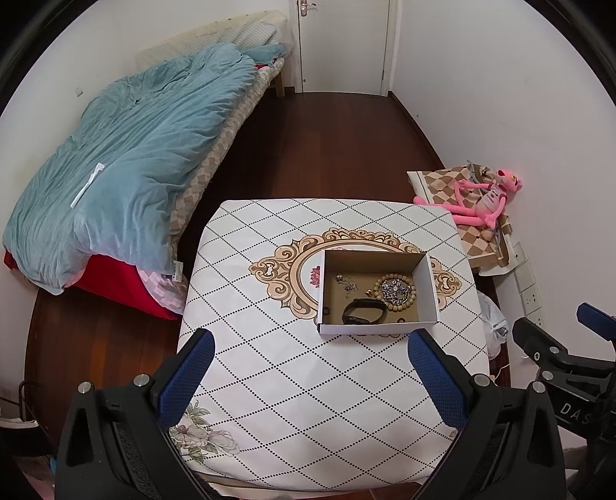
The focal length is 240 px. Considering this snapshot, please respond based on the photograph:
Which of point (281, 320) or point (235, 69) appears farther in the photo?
point (235, 69)

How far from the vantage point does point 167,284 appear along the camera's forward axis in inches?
19.59

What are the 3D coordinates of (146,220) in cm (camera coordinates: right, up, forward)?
(-33.7, 8.4, 39.8)

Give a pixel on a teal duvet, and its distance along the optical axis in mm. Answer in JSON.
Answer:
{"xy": [126, 162], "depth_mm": 397}

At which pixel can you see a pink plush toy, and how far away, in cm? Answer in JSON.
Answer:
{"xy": [481, 196], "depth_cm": 77.6}

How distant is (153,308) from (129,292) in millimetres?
92

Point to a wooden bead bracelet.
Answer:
(408, 300)

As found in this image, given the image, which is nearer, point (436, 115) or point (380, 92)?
point (436, 115)

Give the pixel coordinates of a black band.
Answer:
[364,310]

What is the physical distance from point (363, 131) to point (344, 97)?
2.498 feet

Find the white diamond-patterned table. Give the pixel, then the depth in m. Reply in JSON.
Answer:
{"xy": [270, 369], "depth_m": 0.348}

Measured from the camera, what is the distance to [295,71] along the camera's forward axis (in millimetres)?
1740

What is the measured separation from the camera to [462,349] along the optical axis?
34.5 centimetres

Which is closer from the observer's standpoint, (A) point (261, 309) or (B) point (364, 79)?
(A) point (261, 309)

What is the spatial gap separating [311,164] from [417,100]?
3.461 ft

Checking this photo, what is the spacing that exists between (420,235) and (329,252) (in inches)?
9.10

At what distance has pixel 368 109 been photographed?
68.41 inches

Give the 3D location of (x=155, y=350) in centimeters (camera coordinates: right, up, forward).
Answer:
(-63.7, -37.3, 77.8)

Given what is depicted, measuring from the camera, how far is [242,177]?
4.150 ft

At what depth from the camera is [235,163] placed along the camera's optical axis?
1.34m

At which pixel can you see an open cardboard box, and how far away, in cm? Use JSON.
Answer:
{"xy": [426, 286], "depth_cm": 35.6}

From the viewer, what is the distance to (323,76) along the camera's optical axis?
1797mm

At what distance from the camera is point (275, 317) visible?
0.39m
